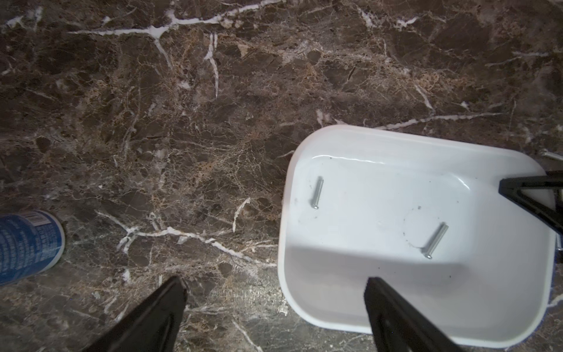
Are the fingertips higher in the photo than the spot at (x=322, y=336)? Yes.
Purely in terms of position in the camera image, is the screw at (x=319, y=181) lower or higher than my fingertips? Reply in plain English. In the camera image, the screw at (x=319, y=181) appears higher than the fingertips.
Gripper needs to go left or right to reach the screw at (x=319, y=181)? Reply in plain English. It's right for the screw at (x=319, y=181).
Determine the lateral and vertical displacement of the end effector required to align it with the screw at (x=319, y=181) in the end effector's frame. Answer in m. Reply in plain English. Go 0.053 m to the right and 0.023 m down.
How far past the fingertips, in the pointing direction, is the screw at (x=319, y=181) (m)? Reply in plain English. Approximately 0.143 m.
